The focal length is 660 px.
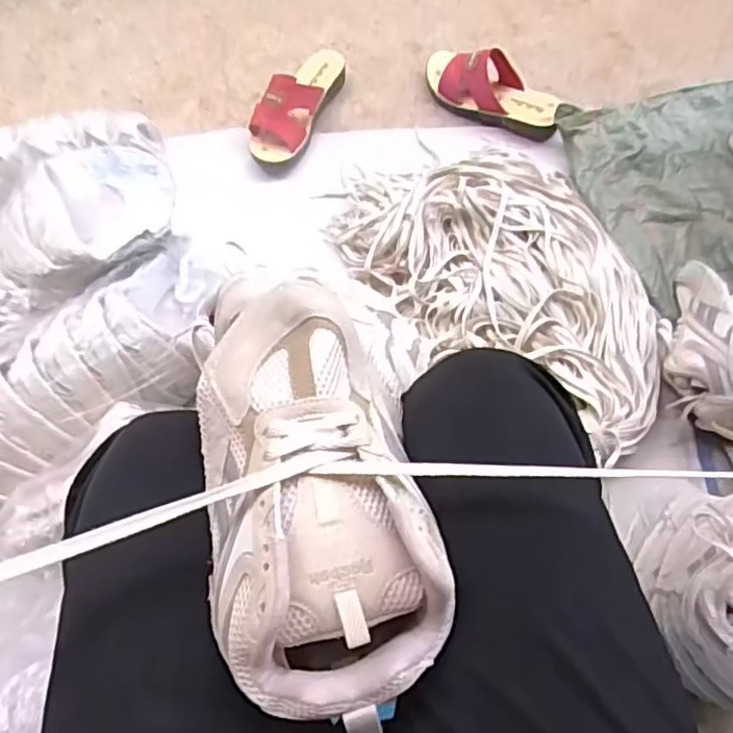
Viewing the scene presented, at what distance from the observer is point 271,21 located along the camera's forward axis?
3.778 ft

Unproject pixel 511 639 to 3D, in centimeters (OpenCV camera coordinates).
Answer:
(7.3, 13.8, 33.3)

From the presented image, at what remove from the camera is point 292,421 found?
1.116 ft

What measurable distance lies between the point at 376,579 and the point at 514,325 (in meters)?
0.546

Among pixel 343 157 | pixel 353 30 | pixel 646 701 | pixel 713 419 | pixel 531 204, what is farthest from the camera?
pixel 353 30

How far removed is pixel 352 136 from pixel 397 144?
72 mm

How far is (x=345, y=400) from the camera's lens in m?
0.355

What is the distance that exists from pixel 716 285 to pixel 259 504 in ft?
2.238

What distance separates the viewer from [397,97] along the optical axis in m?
1.066

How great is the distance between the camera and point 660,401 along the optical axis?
0.825 metres

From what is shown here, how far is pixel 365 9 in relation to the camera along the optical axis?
1.145m

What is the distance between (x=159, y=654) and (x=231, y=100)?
37.58 inches

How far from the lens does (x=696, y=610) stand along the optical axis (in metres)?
0.555

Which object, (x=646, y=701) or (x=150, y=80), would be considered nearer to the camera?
(x=646, y=701)

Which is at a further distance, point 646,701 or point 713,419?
point 713,419

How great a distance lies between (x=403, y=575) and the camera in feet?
1.051

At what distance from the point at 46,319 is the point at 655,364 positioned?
2.366ft

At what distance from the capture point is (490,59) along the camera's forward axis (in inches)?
40.40

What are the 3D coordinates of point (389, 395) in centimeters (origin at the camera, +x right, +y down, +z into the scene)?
(1.5, 1.8, 41.9)

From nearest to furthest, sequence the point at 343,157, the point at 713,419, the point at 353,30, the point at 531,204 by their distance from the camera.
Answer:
the point at 713,419
the point at 531,204
the point at 343,157
the point at 353,30

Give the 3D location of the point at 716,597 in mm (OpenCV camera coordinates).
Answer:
(285, 187, 536)

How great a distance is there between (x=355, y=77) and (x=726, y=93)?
58.8 cm
